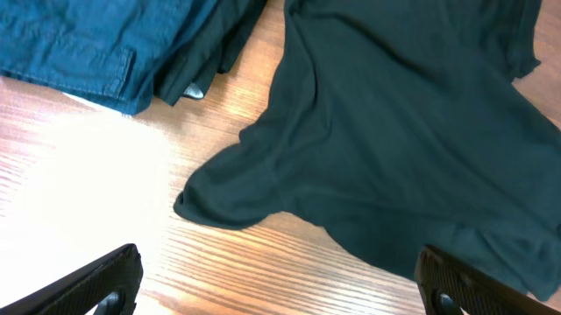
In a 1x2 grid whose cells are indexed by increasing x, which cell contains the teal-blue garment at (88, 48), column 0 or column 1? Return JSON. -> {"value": "column 0"}
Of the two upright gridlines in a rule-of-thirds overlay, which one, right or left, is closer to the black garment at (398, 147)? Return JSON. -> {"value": "right"}
